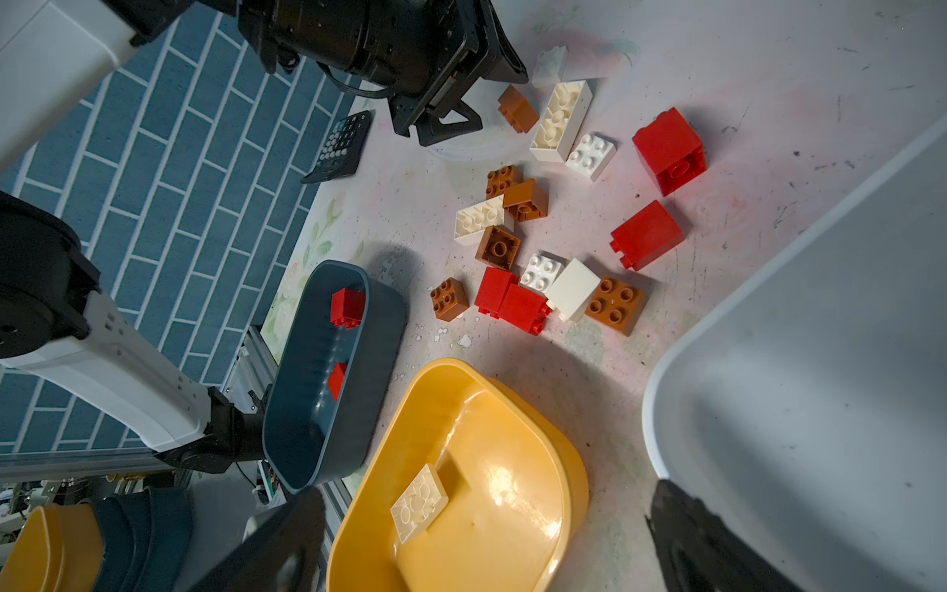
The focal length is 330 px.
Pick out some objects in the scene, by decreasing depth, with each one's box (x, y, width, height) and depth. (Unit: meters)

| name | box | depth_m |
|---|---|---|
| black remote control | [301, 110, 71, 74] | 0.587 |
| dark blue plastic bin | [263, 260, 143, 233] | 0.460 |
| red toy brick | [330, 289, 35, 40] | 0.441 |
| brown toy brick | [486, 165, 37, 34] | 0.344 |
| brown toy brick | [431, 278, 38, 44] | 0.341 |
| brown toy brick | [476, 226, 44, 45] | 0.329 |
| red toy brick | [474, 267, 44, 51] | 0.321 |
| white toy brick | [530, 80, 62, 83] | 0.311 |
| white toy brick | [391, 464, 57, 80] | 0.305 |
| brown toy brick | [503, 179, 45, 43] | 0.302 |
| white toy brick | [519, 254, 44, 40] | 0.300 |
| white toy brick | [566, 134, 50, 48] | 0.295 |
| yellow plastic bin | [327, 359, 261, 233] | 0.276 |
| white toy brick | [545, 259, 55, 63] | 0.273 |
| red toy brick | [610, 200, 74, 71] | 0.244 |
| brown toy brick | [585, 277, 62, 58] | 0.243 |
| red toy brick | [633, 108, 74, 88] | 0.233 |

